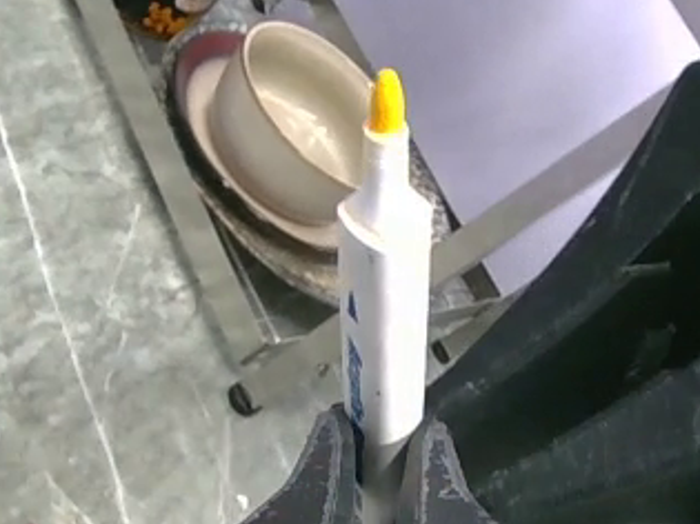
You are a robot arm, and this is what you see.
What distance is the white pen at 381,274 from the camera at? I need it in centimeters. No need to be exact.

approximately 11 centimeters

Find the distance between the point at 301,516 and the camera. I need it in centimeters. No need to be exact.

approximately 10 centimeters

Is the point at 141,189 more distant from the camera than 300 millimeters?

yes

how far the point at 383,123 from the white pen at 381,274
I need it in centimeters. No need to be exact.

approximately 2 centimeters

